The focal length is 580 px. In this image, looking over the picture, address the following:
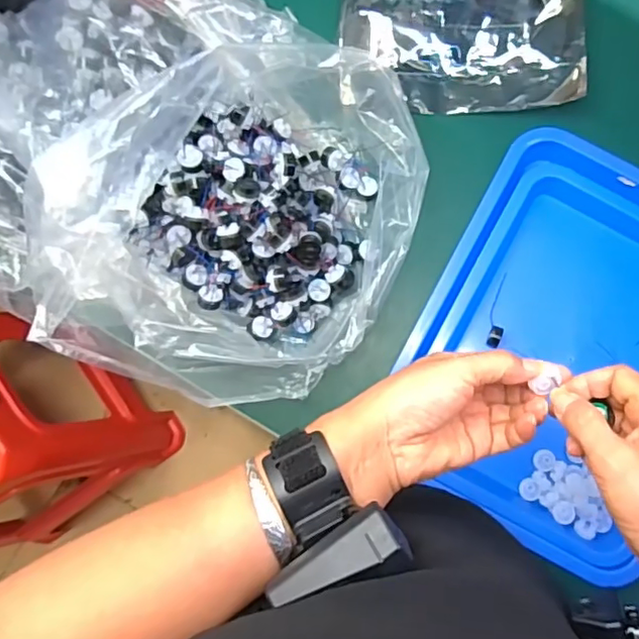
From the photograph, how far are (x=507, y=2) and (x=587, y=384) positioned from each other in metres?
0.448

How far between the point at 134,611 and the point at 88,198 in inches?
12.22

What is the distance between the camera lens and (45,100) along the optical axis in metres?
0.531

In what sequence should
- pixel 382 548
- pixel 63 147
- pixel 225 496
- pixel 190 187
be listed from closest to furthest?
1. pixel 382 548
2. pixel 225 496
3. pixel 63 147
4. pixel 190 187

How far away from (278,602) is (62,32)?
55.2 cm

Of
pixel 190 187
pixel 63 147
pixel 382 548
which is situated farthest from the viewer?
pixel 190 187

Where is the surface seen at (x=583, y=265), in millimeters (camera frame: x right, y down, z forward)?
(276, -56, 562)

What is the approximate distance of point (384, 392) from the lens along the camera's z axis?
1.077 ft

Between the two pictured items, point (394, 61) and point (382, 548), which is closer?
point (382, 548)

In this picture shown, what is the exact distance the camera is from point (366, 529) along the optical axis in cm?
28.8

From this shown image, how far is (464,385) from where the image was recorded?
1.067 ft

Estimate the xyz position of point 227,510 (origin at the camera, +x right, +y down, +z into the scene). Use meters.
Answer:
(-0.043, 0.096, 0.305)

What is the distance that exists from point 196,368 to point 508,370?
342 millimetres

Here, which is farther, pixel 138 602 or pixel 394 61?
pixel 394 61

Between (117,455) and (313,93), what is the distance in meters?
0.901

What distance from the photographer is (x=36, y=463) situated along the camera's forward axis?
100.4 centimetres

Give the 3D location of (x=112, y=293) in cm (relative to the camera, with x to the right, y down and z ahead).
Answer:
(-17.3, -2.4, 53.7)

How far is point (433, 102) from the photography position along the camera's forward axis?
60.5 centimetres

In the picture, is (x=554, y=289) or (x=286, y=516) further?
(x=554, y=289)

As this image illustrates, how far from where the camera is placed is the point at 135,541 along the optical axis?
0.302 meters

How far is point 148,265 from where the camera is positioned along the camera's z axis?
57.2cm

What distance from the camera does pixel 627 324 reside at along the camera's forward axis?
21.60 inches

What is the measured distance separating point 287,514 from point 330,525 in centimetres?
2.3
